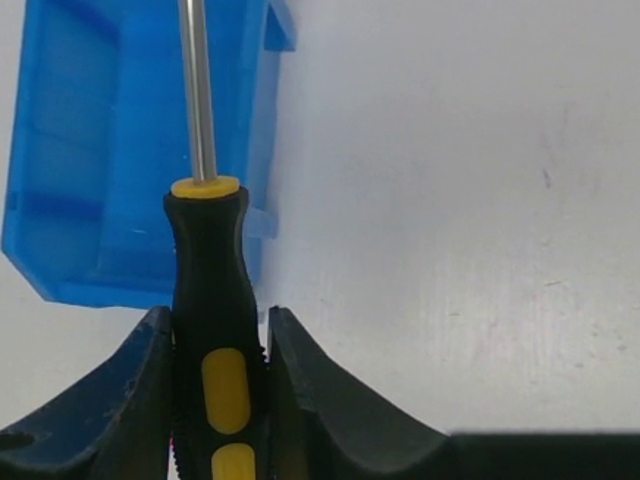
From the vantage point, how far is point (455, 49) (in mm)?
445

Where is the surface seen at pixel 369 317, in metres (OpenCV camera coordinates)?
(0.032, 0.053, 0.445)

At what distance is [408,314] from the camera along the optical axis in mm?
442

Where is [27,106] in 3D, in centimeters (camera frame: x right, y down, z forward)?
(-17.7, -8.1, 36.2)

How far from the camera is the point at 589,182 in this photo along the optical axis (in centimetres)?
43.3

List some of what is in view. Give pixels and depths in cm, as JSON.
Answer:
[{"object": "screwdriver", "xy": [210, 251], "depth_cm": 12.2}]

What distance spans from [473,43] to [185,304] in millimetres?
374

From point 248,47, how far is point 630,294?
28.4cm

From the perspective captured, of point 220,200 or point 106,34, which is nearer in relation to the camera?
point 220,200

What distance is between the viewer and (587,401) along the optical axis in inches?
16.91

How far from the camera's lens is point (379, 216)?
0.446 meters

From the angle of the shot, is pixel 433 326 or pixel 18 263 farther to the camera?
pixel 433 326

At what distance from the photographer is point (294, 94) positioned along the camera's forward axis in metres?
0.455

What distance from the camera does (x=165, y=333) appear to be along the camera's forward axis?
117 mm

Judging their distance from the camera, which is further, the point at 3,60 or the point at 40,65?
the point at 3,60

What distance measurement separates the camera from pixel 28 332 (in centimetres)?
47.4

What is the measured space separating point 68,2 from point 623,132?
1.205 ft

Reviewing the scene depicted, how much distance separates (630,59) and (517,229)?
0.128 meters
